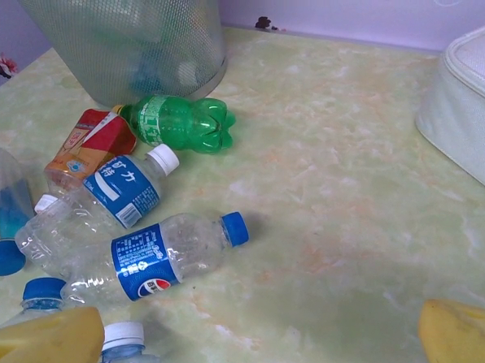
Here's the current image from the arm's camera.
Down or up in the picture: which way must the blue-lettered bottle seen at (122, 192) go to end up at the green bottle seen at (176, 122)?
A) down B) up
B) up

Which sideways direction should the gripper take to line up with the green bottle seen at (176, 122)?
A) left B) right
A) left

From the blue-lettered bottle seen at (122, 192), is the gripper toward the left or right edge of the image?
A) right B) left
A) right

